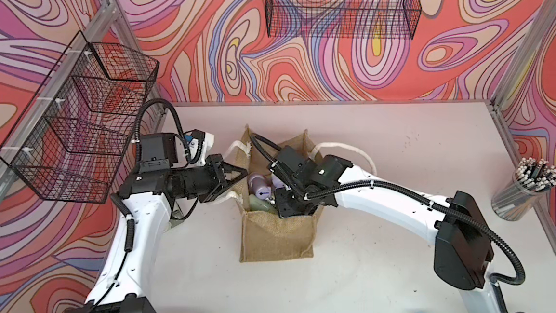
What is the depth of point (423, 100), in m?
1.257
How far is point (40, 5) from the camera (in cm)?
72.3
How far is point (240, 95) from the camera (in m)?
1.242
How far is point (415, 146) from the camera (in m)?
1.119
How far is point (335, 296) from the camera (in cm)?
84.0
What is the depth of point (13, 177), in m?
0.617
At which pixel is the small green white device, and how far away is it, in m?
(171, 223), 0.922 m
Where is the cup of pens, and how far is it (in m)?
(532, 180), 0.823 m
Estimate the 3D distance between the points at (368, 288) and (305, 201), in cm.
37.2
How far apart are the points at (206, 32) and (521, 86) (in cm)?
100.6
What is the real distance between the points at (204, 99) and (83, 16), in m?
0.456
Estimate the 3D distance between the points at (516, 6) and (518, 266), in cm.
82.6
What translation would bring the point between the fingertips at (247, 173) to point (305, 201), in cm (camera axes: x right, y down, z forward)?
13.2, 3.3, -16.1
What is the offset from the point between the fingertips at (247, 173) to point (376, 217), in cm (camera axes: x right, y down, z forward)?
25.1, 5.2, -20.0
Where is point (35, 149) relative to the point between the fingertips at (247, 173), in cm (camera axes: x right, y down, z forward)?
-37.8, -5.7, -11.8
